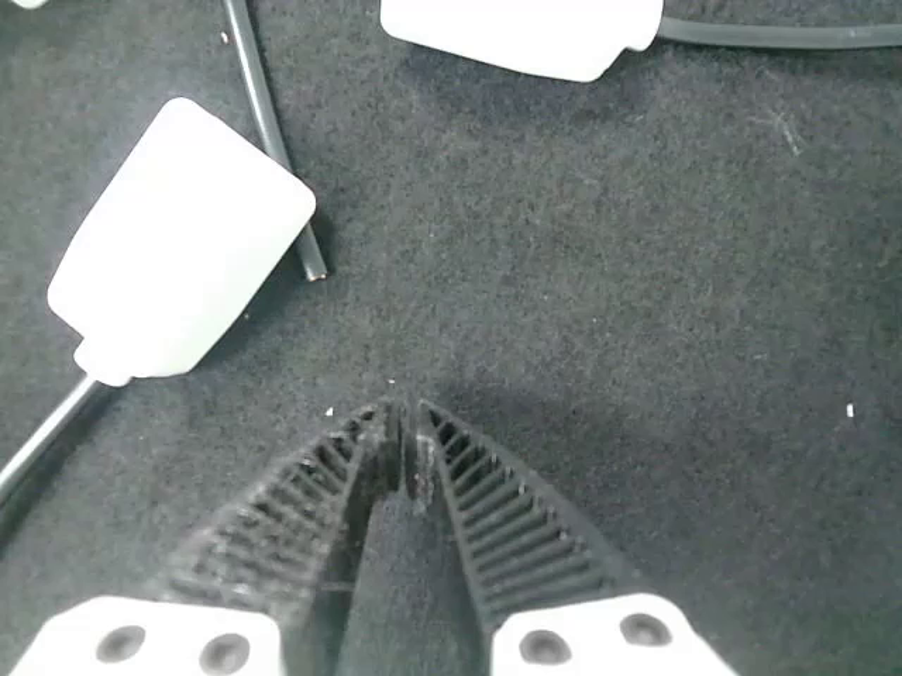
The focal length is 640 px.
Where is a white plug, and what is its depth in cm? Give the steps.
Pixel: (553, 38)
Opposite edges: (403, 40), (653, 40)
Span in pixels = 653 - 403 = 250 px
Actual span ~ 5.0 cm
Depth = focal length * actual span / span in pixels = 640 * 5.0 / 250 = 12.8 cm
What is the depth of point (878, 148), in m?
0.133
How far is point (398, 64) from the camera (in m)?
0.139
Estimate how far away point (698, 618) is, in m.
0.130
